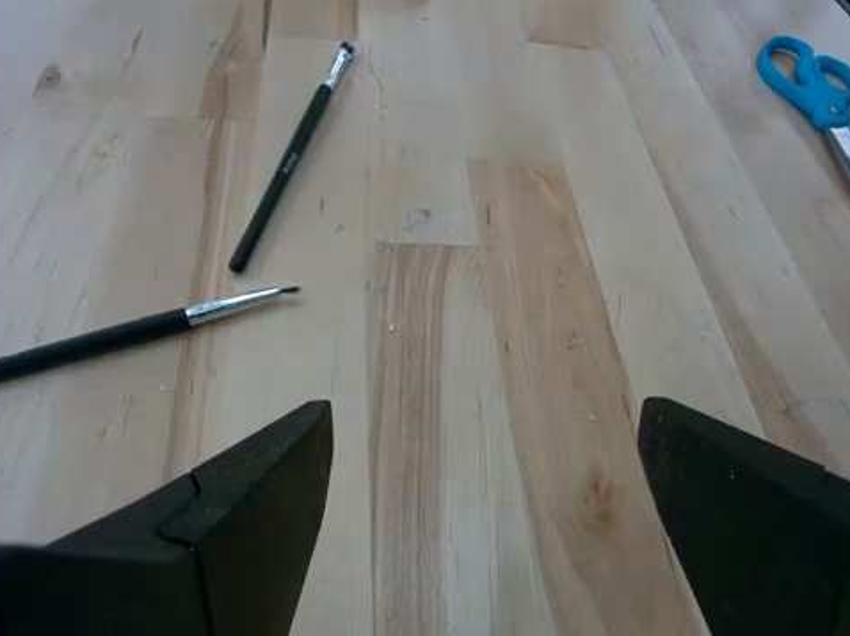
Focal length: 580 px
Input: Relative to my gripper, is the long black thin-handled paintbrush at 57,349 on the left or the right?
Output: left
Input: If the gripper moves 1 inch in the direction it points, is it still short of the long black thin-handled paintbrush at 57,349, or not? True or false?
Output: true
